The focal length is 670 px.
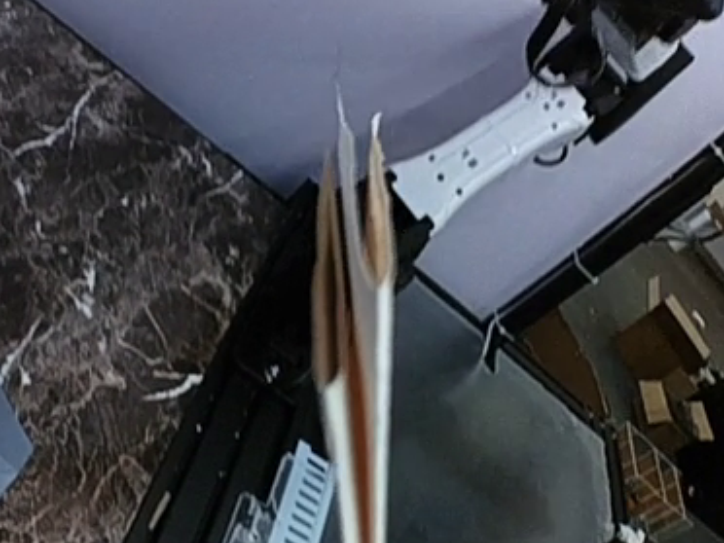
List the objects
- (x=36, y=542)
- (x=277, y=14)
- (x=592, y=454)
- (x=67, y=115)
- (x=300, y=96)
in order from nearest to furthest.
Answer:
(x=36, y=542), (x=67, y=115), (x=277, y=14), (x=300, y=96), (x=592, y=454)

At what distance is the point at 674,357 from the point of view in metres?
3.401

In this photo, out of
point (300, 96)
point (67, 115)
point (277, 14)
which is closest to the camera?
point (67, 115)

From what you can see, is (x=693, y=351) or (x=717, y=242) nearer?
(x=717, y=242)

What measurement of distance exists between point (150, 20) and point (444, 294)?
0.467 meters

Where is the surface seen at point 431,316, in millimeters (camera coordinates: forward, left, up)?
(752, -78, -50)

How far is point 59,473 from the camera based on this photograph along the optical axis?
13.74 inches

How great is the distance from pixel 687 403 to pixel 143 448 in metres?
3.510

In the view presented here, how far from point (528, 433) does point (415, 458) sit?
8.62 inches

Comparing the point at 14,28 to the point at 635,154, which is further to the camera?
the point at 635,154

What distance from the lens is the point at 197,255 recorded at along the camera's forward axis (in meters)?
0.550

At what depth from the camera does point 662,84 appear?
53.4cm

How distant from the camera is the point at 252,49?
0.681 metres

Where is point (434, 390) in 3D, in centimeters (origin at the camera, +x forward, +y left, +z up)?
(66.6, -7.4, -12.0)

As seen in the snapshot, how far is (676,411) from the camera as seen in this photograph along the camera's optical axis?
3.207 metres

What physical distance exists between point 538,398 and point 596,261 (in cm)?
19.2

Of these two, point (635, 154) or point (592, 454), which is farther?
point (592, 454)

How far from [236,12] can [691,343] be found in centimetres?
340.4

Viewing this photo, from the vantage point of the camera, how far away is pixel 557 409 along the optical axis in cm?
82.9

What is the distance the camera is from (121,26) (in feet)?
2.248

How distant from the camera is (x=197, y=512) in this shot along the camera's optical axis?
398 millimetres

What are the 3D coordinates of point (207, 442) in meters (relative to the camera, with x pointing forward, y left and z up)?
(0.440, 0.106, -0.117)

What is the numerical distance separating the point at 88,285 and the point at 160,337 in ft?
0.213
